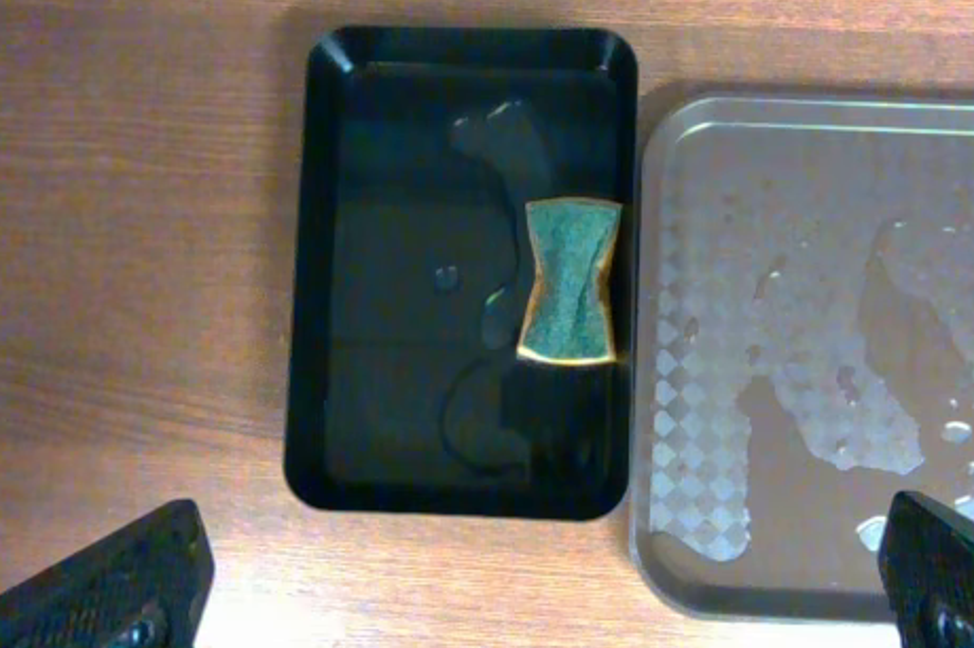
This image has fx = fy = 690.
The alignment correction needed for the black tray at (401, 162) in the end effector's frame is 9.1 centimeters left and 4.2 centimeters down.
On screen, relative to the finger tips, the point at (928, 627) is lower.
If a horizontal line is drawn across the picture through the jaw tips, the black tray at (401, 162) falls above it.
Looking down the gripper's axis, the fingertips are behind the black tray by 34.3 centimeters.
